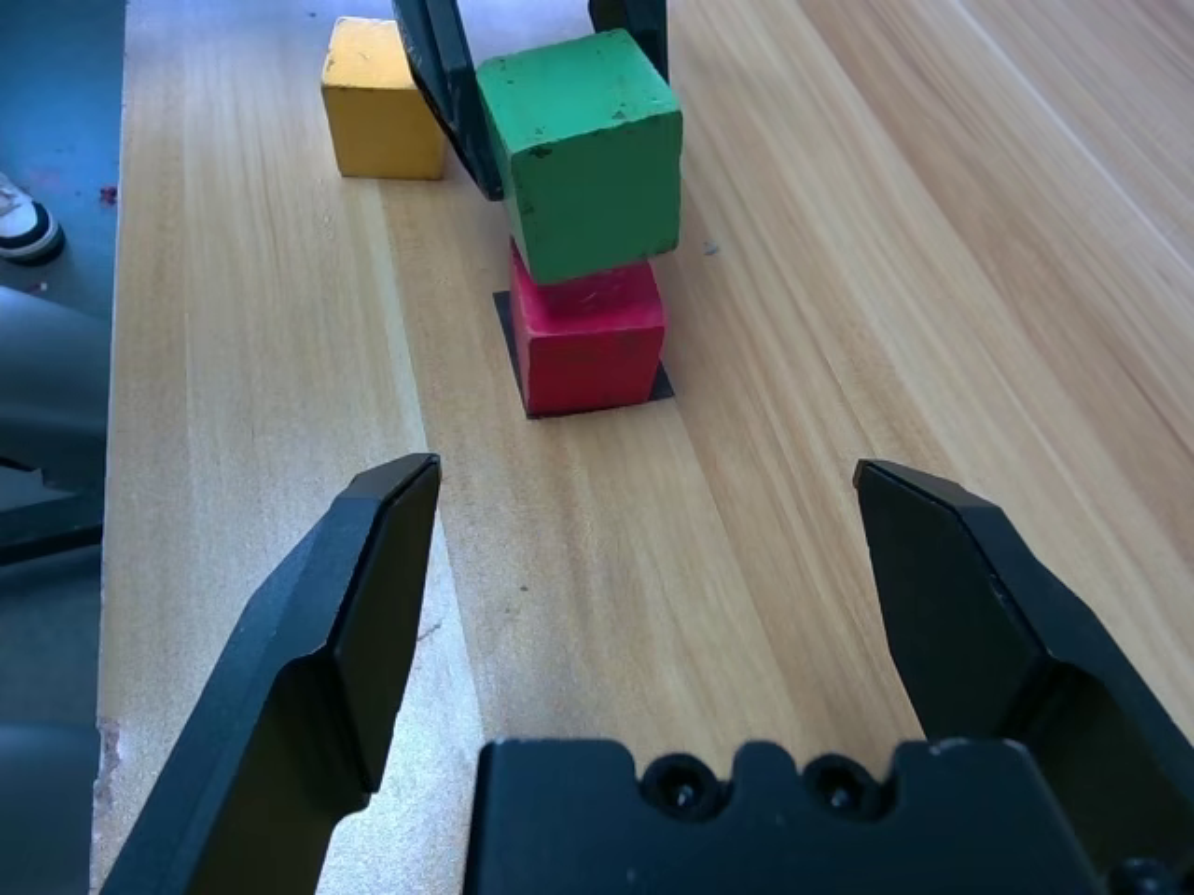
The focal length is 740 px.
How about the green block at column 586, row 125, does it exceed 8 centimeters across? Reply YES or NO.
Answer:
NO.
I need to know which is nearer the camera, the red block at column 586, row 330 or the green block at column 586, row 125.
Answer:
The green block.
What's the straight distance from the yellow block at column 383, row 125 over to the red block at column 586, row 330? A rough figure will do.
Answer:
12 centimeters.
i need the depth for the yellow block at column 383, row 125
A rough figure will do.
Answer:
26 centimeters.
